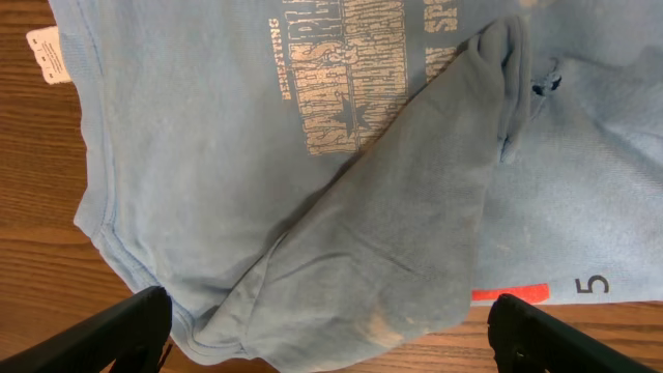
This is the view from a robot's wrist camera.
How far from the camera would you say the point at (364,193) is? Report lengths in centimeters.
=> 15.4 cm
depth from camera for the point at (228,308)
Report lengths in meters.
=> 0.196 m
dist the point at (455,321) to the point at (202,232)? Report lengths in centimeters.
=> 14.9 cm
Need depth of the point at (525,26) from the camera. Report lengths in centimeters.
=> 12.7 cm
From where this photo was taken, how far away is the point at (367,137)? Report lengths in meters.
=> 0.159 m
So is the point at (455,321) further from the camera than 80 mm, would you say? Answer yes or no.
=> Yes
